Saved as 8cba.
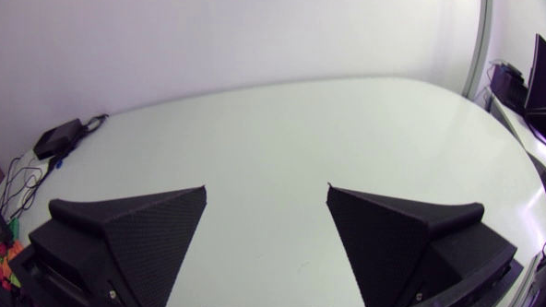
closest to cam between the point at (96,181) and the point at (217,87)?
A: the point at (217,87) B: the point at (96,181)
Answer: B: the point at (96,181)
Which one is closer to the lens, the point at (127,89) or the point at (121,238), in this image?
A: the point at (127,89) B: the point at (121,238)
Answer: B: the point at (121,238)
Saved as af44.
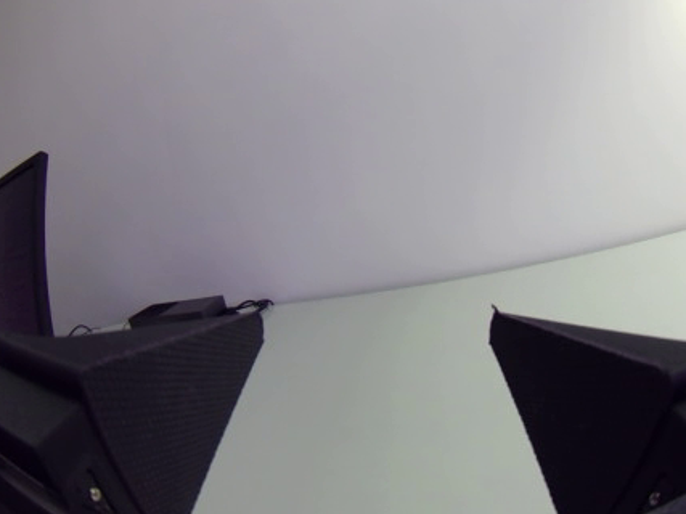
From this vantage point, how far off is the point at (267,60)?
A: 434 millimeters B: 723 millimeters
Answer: B: 723 millimeters
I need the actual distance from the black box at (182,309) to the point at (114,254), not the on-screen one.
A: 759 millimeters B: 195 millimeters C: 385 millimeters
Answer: C: 385 millimeters
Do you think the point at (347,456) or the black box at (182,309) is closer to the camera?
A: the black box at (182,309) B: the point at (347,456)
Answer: B: the point at (347,456)
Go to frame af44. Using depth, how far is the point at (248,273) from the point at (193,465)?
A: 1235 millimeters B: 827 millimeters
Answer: B: 827 millimeters
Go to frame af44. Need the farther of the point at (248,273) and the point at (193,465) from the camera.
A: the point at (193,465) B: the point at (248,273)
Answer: B: the point at (248,273)
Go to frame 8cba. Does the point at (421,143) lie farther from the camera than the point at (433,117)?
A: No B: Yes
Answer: A: No
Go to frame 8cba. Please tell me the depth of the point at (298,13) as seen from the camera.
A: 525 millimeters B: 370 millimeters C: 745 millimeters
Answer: A: 525 millimeters
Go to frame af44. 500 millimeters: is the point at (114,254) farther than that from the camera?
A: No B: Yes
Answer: B: Yes
